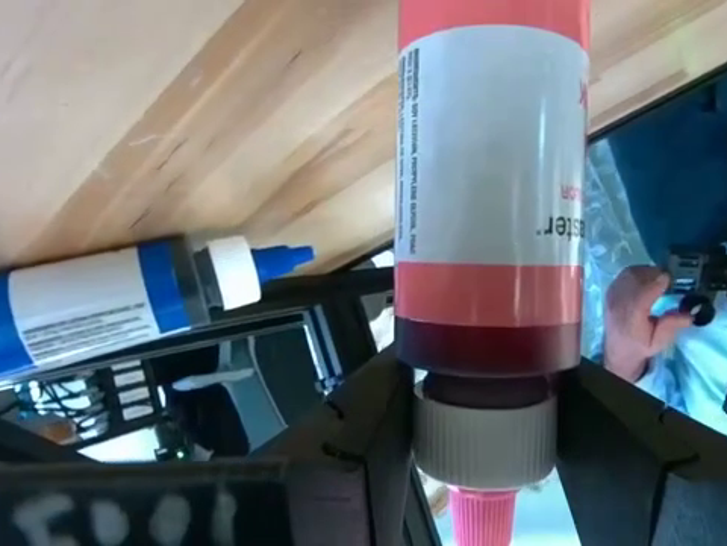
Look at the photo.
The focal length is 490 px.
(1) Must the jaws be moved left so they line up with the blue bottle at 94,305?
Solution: Yes
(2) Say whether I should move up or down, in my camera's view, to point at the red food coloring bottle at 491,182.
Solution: Up
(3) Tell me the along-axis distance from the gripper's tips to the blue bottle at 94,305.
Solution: 4.9 cm
